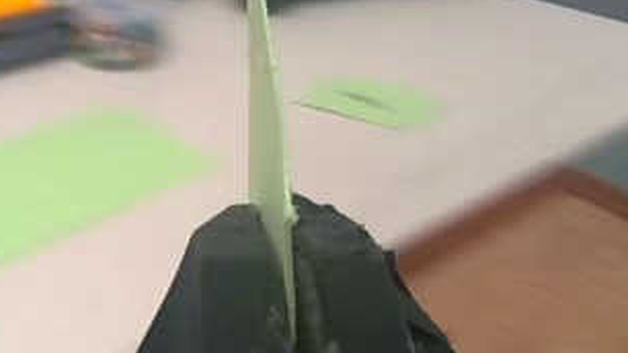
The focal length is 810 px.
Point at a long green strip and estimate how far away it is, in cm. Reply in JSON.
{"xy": [7, 208], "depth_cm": 40.1}
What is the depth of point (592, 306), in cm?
31.2
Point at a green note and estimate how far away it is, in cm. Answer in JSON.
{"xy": [395, 105], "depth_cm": 50.6}
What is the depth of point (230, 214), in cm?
9.2
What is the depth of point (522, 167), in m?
0.43
